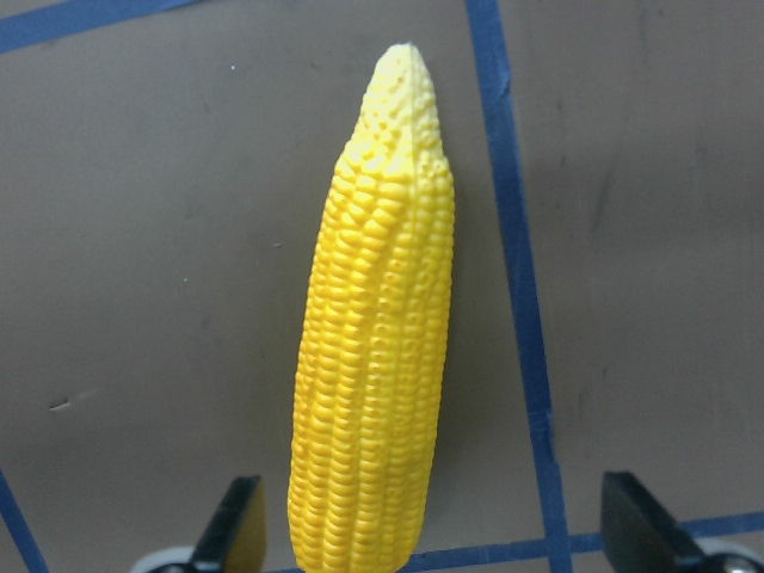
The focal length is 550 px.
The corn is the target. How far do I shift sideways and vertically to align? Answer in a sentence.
In the plane normal to the approach direction, the tool must move to align with the corn by 0.015 metres left and 0.045 metres up.

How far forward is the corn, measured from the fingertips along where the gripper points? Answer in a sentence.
Depth-wise, along the approach, the corn lies in front of the fingers by 0.009 metres.

